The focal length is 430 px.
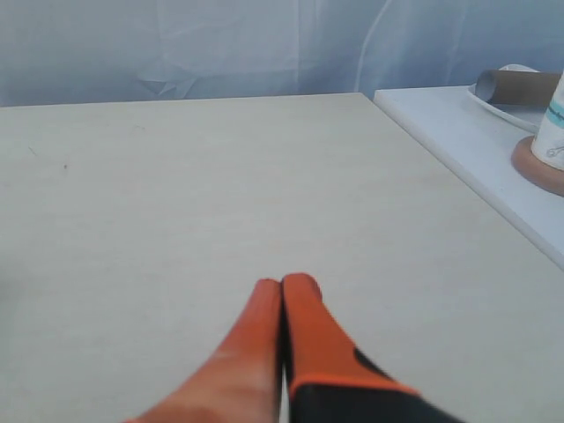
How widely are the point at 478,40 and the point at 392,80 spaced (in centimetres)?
16.8

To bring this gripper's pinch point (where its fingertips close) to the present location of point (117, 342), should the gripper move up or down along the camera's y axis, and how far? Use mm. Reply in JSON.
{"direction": "down", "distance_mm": 75}

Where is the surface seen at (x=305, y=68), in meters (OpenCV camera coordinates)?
(0.043, -0.216, 0.754)

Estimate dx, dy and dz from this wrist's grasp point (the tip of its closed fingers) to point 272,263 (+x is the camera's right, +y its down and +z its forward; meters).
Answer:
(-0.009, 0.031, 0.275)

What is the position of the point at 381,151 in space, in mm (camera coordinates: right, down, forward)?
(136, -56, 590)

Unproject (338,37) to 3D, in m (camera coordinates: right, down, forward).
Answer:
(0.098, -0.262, 0.737)

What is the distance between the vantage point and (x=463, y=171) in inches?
21.57

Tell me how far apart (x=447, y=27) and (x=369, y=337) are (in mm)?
633

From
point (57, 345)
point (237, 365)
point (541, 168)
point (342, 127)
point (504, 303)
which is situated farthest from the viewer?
point (342, 127)

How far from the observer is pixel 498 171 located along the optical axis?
0.546 meters

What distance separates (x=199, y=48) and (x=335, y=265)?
455 millimetres

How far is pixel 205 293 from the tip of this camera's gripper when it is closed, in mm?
254

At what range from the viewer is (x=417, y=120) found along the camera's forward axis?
2.140ft

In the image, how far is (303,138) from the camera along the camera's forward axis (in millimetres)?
600

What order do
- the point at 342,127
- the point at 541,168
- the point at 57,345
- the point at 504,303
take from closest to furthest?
the point at 57,345
the point at 504,303
the point at 541,168
the point at 342,127

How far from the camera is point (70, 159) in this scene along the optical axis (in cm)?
51.3

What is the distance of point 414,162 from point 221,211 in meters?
0.272

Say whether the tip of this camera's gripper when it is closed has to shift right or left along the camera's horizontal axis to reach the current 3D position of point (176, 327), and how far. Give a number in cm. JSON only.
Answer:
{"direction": "left", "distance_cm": 8.0}

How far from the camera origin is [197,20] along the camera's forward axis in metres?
0.670

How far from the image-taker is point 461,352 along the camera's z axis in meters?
0.334

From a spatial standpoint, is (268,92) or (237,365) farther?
(268,92)

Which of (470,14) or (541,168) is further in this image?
(470,14)

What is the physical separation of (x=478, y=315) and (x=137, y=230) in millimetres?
314

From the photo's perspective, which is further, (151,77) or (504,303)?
(151,77)

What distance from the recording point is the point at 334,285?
37.9 centimetres

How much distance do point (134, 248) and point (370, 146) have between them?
34.5 cm

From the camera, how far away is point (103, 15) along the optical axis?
636 millimetres
